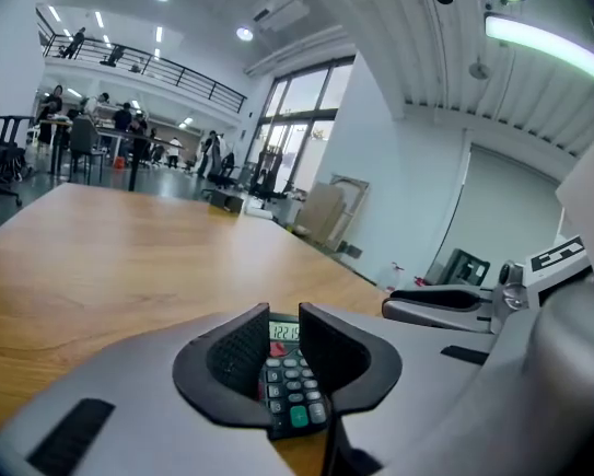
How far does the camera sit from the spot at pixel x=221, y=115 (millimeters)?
Its depth is about 4574 mm.
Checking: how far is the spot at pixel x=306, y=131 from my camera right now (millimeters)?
Approximately 3604 mm.
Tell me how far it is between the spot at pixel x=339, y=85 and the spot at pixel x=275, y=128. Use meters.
approx 2.210 m
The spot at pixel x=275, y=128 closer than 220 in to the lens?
yes
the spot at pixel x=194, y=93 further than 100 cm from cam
yes
